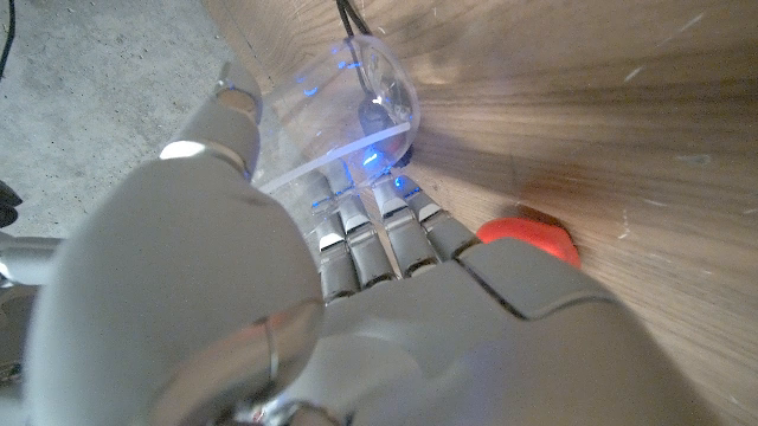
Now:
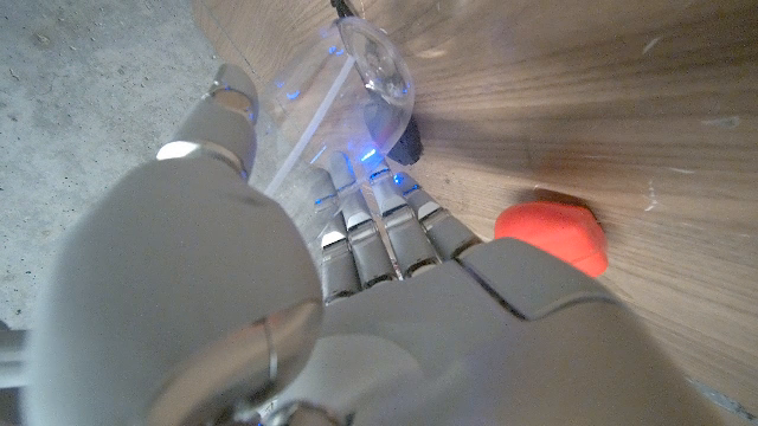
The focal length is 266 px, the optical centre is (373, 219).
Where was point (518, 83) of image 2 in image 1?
[506, 98]
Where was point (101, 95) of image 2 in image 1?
[96, 61]
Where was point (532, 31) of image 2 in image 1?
[522, 47]
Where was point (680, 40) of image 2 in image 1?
[659, 74]
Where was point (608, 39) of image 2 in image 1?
[593, 64]
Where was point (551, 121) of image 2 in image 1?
[536, 139]
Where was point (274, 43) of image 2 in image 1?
[276, 29]
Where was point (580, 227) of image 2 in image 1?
[557, 247]
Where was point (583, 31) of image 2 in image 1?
[570, 53]
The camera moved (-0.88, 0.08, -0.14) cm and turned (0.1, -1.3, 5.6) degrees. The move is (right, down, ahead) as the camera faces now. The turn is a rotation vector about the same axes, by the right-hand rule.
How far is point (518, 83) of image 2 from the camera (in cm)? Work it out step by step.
In image 1: (506, 98)
Lens distortion: small, but non-square pixels can throw off triangulation
Depth ≈ 13.8 cm
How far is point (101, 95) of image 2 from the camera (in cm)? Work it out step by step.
In image 1: (96, 61)
Lens distortion: small, but non-square pixels can throw off triangulation
Depth ≈ 60.7 cm
